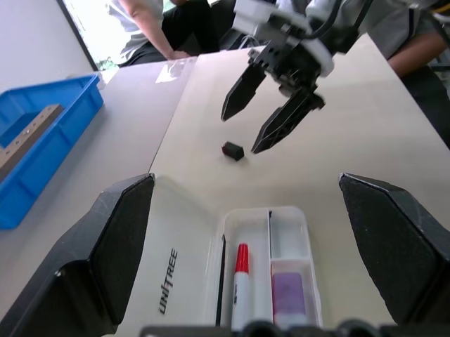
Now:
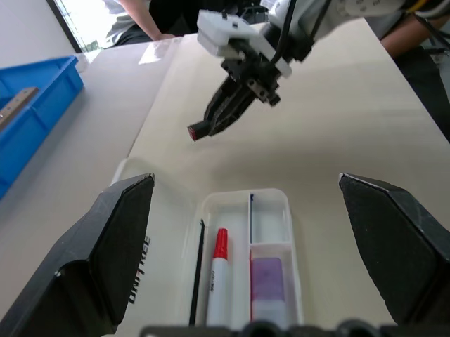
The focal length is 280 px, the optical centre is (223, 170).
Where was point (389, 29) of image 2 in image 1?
[397, 49]
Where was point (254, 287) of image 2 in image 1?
[276, 301]
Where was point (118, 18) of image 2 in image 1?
[132, 36]
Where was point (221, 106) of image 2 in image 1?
moved
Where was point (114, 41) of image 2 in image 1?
[127, 58]
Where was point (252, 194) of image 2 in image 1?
[271, 211]
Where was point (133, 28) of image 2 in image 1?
[146, 45]
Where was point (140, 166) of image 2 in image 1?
[167, 184]
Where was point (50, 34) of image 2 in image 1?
[69, 52]
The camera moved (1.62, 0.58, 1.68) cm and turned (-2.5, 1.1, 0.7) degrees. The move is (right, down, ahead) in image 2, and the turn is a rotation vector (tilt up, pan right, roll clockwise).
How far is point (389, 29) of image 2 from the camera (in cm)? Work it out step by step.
Same point in image 1: (397, 49)
Lens distortion: small
With the camera's turn undone = (397, 49) rotated by (2.5, -1.1, -0.7) degrees = (391, 34)
Disparity in y = 34 - 29 = 5 px, too small to triangulate
Depth ≈ 80.6 cm
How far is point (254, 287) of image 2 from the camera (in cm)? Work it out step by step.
Same point in image 1: (276, 301)
Lens distortion: small
With the camera's turn undone = (276, 301) rotated by (2.5, -1.1, -0.7) degrees = (271, 285)
Disparity in x = 271 - 254 = 17 px
Pixels from centre = 271 - 223 = 48 px
Depth = (focal length · move right - pixels from centre · move ahead) / disparity = (280 · 1.62 - 48 · 1.68) / 17 = (453.6 - 80.64) / 17 = 372.96 / 17 = 21.9 cm
